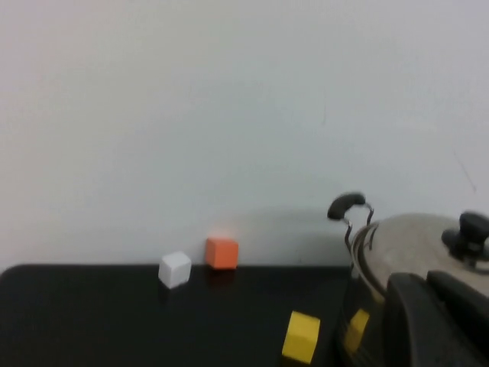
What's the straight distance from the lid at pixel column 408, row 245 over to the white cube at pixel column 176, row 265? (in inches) 12
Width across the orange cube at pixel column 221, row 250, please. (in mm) 48
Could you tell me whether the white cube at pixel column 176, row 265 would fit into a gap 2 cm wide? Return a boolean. False
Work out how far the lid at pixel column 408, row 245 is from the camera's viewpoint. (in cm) 53
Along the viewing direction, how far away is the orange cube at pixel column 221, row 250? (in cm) 68
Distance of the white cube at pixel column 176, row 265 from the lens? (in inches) 24
